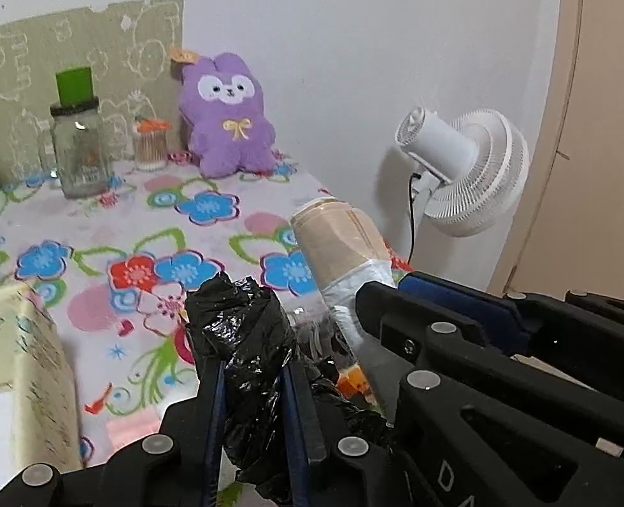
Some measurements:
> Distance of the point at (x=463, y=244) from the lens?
1269 mm
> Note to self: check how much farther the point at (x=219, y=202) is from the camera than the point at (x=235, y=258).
102 mm
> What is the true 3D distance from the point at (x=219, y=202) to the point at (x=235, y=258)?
133 mm
